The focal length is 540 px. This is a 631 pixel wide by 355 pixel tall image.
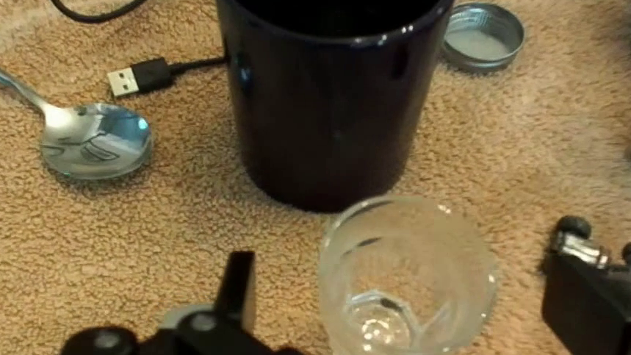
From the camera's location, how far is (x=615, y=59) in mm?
294

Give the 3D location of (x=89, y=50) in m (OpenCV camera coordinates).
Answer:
(-0.121, -0.068, 0.290)

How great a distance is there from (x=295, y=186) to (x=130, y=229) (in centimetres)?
7.3

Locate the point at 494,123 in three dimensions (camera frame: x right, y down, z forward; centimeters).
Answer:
(8.6, -2.6, 26.7)

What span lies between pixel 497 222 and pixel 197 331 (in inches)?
6.44

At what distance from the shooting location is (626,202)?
24.3cm

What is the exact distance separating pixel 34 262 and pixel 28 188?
38 mm

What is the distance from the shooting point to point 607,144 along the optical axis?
26.3 cm

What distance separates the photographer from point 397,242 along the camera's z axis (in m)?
0.220

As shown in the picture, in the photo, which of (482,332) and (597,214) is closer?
(482,332)

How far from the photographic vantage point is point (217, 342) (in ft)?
0.345

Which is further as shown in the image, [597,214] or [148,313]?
[597,214]

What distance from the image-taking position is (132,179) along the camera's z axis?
0.239 m

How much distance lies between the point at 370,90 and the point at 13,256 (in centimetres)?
16.1

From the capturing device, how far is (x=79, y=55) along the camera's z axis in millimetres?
287

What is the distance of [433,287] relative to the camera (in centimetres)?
21.2

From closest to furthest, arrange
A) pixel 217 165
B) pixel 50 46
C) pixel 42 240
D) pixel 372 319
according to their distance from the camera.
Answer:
pixel 372 319
pixel 42 240
pixel 217 165
pixel 50 46

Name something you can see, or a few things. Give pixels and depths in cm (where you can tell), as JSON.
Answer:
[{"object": "USB plug", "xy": [139, 79], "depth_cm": 26.9}, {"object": "metal lid", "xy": [483, 37], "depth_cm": 29.7}, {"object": "spoon", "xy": [95, 140], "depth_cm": 23.2}, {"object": "glass cup", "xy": [410, 278]}, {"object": "black cup", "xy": [330, 115], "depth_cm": 18.6}]
